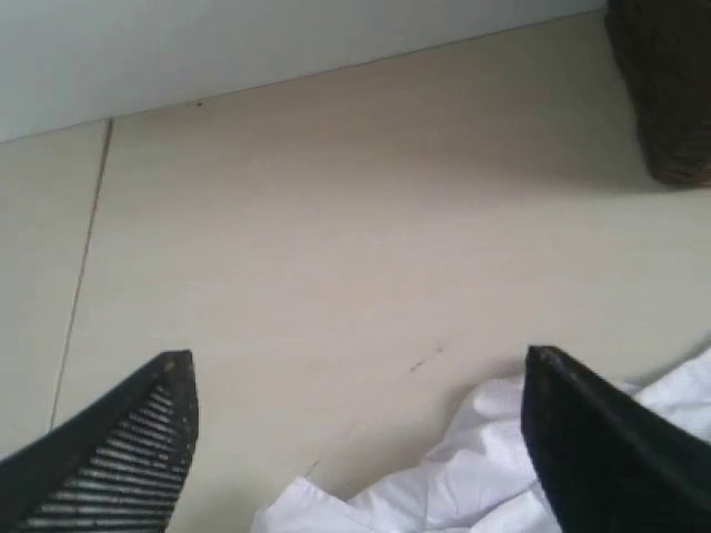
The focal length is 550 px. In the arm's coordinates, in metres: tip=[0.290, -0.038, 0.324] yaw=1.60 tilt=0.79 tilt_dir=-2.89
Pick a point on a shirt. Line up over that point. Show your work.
Shirt: pixel (478, 483)
Where the gripper would land: (451, 450)
Gap right in the image ≈ 0.018 m
Gap up in the image ≈ -0.023 m
Image right, in the arm's axes = (cos(yaw), sin(yaw)) = (cos(1.60), sin(1.60)) = (-0.029, 1.000)
Image up, in the arm's axes = (-sin(yaw), cos(yaw)) = (-1.000, -0.029)
Move = gap right × image right + gap up × image up = 0.018 × (-0.029, 1.000) + (-0.023) × (-1.000, -0.029) = (0.022, 0.019) m
Goal = tip + move = (0.290, -0.038) + (0.022, 0.019) = (0.312, -0.019) m
Length of the move = √(0.022² + 0.019²) = 0.029 m
Lined up before moving (within 0.02 m)? 0.029 ≥ 0.02, so no
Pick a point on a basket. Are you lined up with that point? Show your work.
Basket: pixel (667, 90)
Where the gripper would land: (451, 450)
Gap right in the image ≈ 0.192 m
Gap up in the image ≈ 0.267 m
Image right, in the arm's axes = (cos(yaw), sin(yaw)) = (cos(1.60), sin(1.60)) = (-0.029, 1.000)
Image up, in the arm's axes = (-sin(yaw), cos(yaw)) = (-1.000, -0.029)
Move = gap right × image right + gap up × image up = 0.192 × (-0.029, 1.000) + 0.267 × (-1.000, -0.029) = (-0.273, 0.184) m
Goal = tip + move = (0.290, -0.038) + (-0.273, 0.184) = (0.017, 0.146) m
Length of the move = √((-0.273)² + 0.184²) = 0.329 m
Lined up (within 0.02 m)? 0.329 ≥ 0.02, so no
